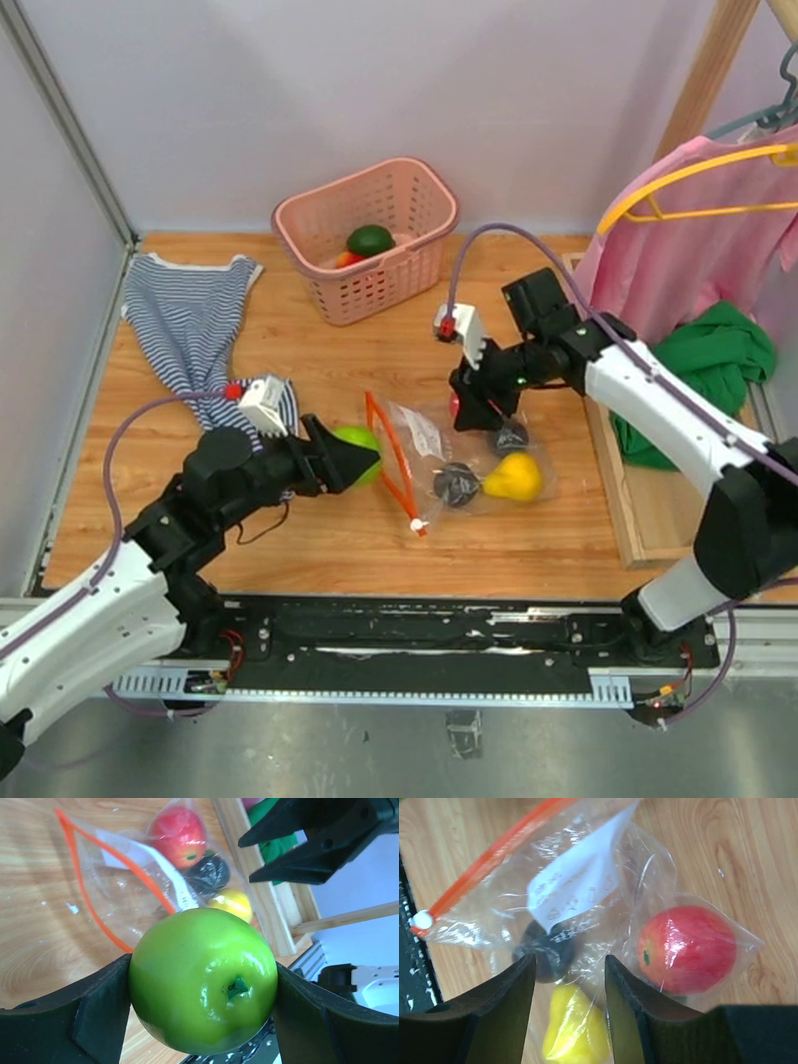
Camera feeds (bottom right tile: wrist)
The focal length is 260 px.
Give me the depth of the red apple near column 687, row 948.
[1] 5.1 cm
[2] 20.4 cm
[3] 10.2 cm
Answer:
2
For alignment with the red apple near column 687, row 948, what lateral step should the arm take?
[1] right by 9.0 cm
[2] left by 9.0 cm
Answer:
1
